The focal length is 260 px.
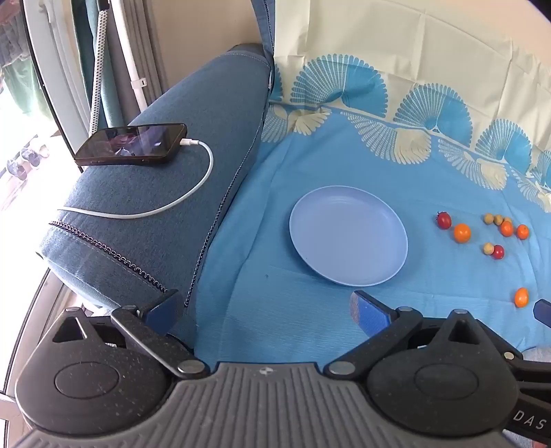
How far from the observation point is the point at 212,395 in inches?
1.96

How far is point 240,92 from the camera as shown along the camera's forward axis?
0.46 meters

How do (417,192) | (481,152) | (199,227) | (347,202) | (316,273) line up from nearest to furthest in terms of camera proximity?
(199,227), (316,273), (347,202), (417,192), (481,152)

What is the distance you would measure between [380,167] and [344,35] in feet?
1.15

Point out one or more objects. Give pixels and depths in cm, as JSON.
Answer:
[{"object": "black phone", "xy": [132, 145], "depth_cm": 27.4}, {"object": "blue sofa armrest", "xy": [165, 192], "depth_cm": 26.3}, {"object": "pale blue plate", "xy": [348, 237], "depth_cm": 39.1}]

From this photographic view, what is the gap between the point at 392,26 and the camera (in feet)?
1.41

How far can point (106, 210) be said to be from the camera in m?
0.23

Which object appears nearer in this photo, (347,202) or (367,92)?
(347,202)

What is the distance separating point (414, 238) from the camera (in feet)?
1.31

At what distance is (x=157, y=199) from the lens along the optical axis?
255mm

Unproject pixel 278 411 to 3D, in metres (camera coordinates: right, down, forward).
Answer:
(0.002, 0.039, 0.046)

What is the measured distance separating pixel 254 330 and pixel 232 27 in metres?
0.88

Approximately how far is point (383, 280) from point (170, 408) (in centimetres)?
34.0

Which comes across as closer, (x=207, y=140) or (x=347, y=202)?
(x=207, y=140)

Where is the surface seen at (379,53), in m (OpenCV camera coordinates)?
(0.278, -0.444, 0.485)

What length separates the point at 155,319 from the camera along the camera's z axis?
101mm

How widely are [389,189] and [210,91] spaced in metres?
0.39

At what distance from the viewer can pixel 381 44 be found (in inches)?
18.51
